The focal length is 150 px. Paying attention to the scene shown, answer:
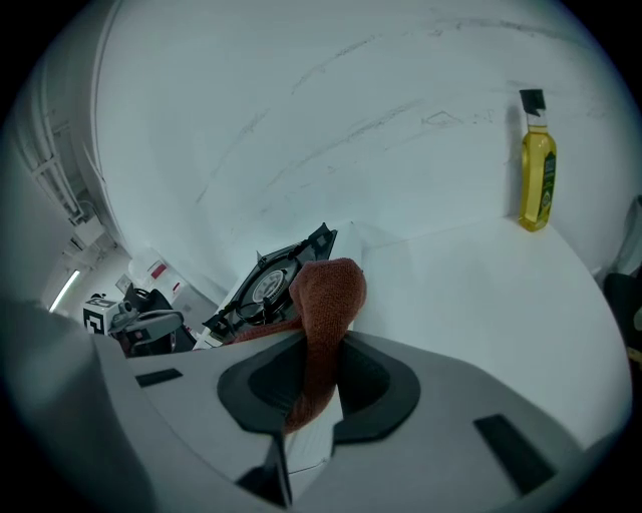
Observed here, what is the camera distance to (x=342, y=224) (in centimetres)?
28.3

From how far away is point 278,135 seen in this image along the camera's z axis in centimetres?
20.4

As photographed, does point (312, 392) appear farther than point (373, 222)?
No

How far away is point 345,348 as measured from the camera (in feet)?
0.277

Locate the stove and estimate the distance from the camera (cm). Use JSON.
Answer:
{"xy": [266, 286], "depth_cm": 24.5}

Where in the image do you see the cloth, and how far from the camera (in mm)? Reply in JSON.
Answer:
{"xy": [323, 312], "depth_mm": 91}

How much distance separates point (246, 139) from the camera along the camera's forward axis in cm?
21.7

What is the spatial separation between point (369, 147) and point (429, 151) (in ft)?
0.286

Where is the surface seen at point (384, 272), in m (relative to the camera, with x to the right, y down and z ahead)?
(0.108, 0.027, 0.249)

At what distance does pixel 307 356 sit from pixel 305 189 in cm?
25.5

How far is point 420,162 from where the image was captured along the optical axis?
6.92 inches

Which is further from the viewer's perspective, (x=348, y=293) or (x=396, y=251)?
(x=396, y=251)

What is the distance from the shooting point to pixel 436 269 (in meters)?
0.195

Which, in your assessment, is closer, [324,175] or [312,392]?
[312,392]

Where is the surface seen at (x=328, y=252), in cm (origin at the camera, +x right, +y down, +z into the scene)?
(1.0, -0.5, 22.1)

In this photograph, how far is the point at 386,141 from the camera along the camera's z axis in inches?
6.81

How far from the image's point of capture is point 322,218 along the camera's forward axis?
0.293m

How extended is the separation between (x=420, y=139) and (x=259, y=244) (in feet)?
1.379

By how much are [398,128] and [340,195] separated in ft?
0.450
